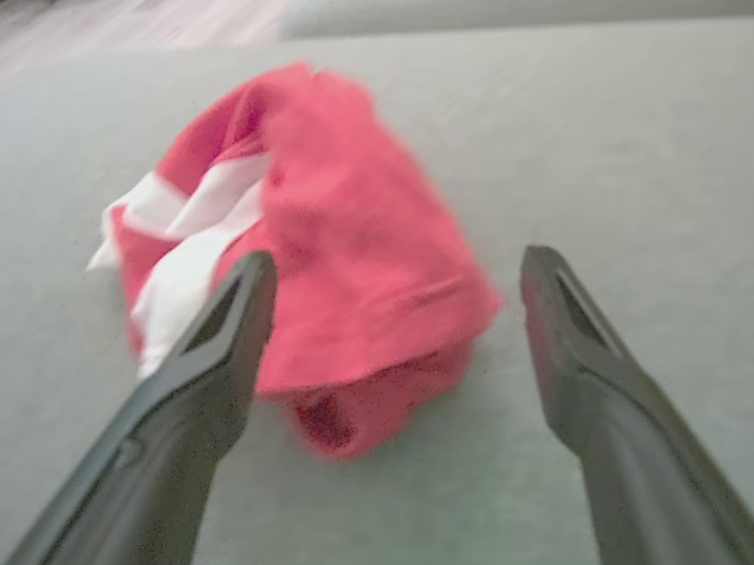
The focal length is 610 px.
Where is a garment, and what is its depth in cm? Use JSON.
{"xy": [286, 178], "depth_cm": 20.4}
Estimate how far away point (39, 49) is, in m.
1.829
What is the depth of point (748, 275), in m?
0.237
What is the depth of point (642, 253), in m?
0.255
